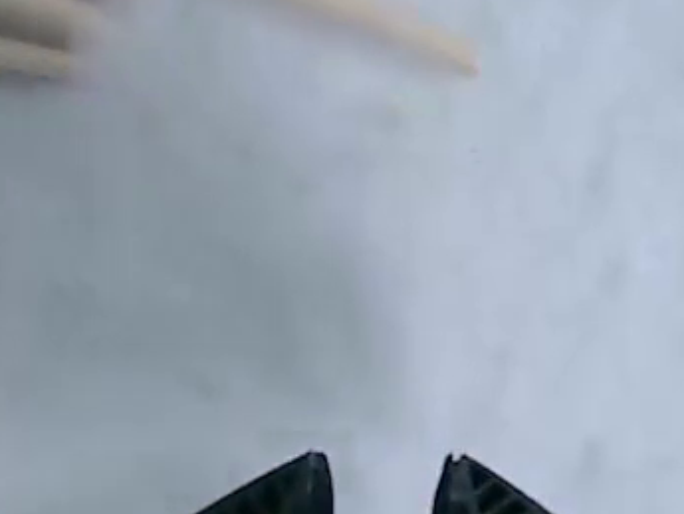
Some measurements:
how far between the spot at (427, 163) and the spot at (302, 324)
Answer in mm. 37 mm
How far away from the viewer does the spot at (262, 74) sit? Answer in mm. 155 mm
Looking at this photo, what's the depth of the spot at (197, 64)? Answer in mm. 153 mm
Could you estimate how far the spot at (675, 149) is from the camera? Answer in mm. 174 mm
